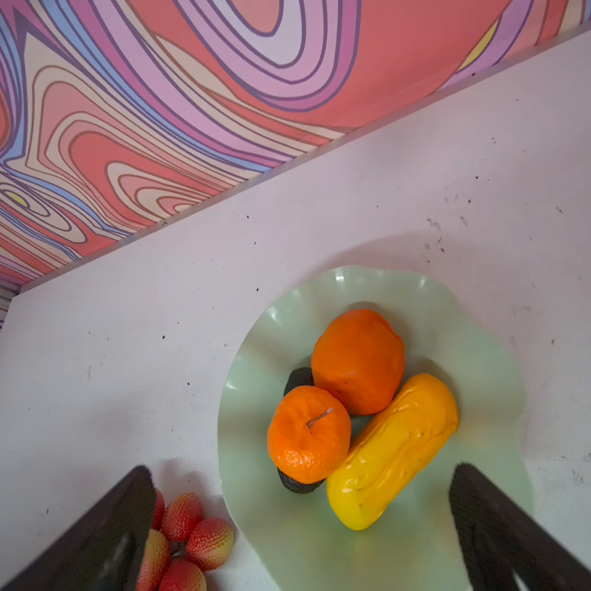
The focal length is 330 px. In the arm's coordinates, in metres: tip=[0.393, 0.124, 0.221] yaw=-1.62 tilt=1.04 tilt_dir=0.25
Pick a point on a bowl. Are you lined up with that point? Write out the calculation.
Bowl: pixel (406, 552)
Going straight down, the gripper lands at: (405, 484)
Gap right in the image ≈ -0.006 m
Gap up in the image ≈ -0.037 m
Image right, in the arm's axes = (cos(yaw), sin(yaw)) = (cos(-1.62), sin(-1.62)) = (-0.049, -0.999)
Image up, in the arm's axes = (-sin(yaw), cos(yaw)) = (0.999, -0.049)
Move = gap right × image right + gap up × image up = -0.006 × (-0.049, -0.999) + (-0.037) × (0.999, -0.049) = (-0.037, 0.008) m
Target = tip + move = (0.393, 0.124) + (-0.037, 0.008) = (0.356, 0.132) m
Distance to move = √((-0.037)² + 0.008²) = 0.038 m
Lined up (within 0.02 m)? 0.038 ≥ 0.02, so no
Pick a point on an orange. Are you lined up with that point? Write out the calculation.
Orange: pixel (311, 425)
Going straight down, the gripper lands at: (405, 484)
Gap right in the image ≈ -0.047 m
Gap up in the image ≈ 0.033 m
Image right, in the arm's axes = (cos(yaw), sin(yaw)) = (cos(-1.62), sin(-1.62)) = (-0.049, -0.999)
Image up, in the arm's axes = (-sin(yaw), cos(yaw)) = (0.999, -0.049)
Move = gap right × image right + gap up × image up = -0.047 × (-0.049, -0.999) + 0.033 × (0.999, -0.049) = (0.035, 0.045) m
Target = tip + move = (0.393, 0.124) + (0.035, 0.045) = (0.428, 0.169) m
Distance to move = √(0.035² + 0.045²) = 0.057 m
Lined up (within 0.02 m)? 0.057 ≥ 0.02, so no
